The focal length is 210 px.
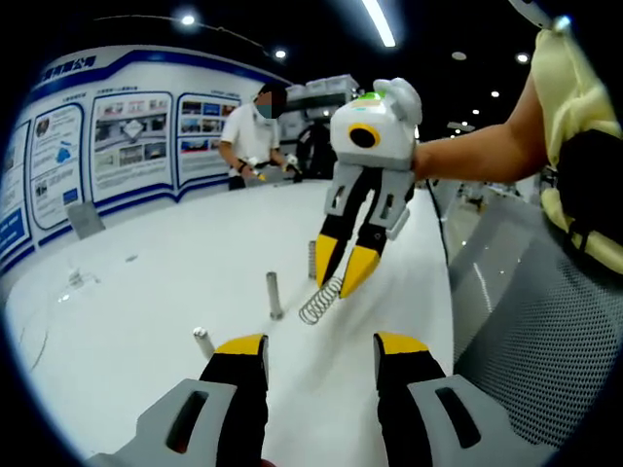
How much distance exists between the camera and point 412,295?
0.261 metres

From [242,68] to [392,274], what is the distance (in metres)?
3.173

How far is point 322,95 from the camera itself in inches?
80.55

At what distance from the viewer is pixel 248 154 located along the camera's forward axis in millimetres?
1244

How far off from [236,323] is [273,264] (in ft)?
0.484

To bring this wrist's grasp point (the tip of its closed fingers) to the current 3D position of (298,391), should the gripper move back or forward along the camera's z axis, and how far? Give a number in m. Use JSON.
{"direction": "forward", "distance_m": 0.023}

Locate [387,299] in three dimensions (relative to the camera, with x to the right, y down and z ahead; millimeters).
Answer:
(96, 81, 258)

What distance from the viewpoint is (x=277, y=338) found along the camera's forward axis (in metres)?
0.197

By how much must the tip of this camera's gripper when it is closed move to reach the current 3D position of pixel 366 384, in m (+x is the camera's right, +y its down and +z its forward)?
(0.040, 0.068, 0.027)

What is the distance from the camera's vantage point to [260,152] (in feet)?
4.279

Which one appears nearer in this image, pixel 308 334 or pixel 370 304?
pixel 308 334

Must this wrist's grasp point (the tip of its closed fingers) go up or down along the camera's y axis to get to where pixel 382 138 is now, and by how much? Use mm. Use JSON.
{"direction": "up", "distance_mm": 140}

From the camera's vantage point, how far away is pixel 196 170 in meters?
1.995

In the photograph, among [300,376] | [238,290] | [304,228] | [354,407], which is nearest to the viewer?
[354,407]

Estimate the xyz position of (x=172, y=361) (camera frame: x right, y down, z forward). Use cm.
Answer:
(-14.7, 12.5, 14.5)

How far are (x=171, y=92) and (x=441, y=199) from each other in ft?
8.748

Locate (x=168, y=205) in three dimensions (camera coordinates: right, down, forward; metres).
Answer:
(-1.594, -0.360, 1.795)

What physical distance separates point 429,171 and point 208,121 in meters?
2.589

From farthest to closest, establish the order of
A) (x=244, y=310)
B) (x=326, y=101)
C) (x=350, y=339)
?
1. (x=326, y=101)
2. (x=244, y=310)
3. (x=350, y=339)

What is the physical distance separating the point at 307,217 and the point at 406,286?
39.8cm

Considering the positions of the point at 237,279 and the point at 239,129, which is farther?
the point at 239,129

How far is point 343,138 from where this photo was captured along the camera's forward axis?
164 mm

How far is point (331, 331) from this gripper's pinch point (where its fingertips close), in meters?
0.102

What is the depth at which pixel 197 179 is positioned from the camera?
6.698 ft

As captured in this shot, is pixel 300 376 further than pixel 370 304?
No

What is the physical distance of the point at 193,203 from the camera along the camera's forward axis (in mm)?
891

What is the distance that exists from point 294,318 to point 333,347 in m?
0.061
